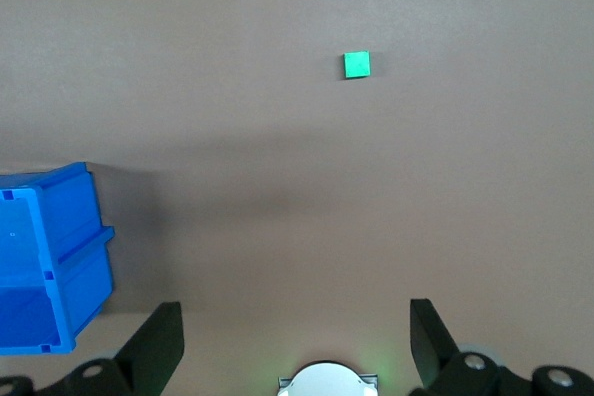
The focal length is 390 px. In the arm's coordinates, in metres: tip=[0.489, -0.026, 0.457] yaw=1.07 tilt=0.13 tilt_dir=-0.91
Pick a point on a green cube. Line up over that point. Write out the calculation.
Green cube: at (356, 60)
Going straight down, the gripper lands at: (327, 137)
Error right in the picture: about 0.043 m
Error up in the picture: about 0.116 m
Picture right, in the arm's axes = (cos(yaw), sin(yaw)) = (cos(1.07), sin(1.07)) = (0.480, 0.877)
Picture up, in the arm's axes = (-sin(yaw), cos(yaw)) = (-0.877, 0.480)
Move = error right * picture right + error up * picture up = 0.043 * (0.480, 0.877) + 0.116 * (-0.877, 0.480) = (-0.081, 0.093) m
New position = tip + move = (0.489, -0.026) + (-0.081, 0.093) = (0.408, 0.067) m
Length of the move = sqrt((-0.081)^2 + 0.093^2) = 0.123 m
Lined up before the move (within 0.02 m)? 0.123 >= 0.02, so no
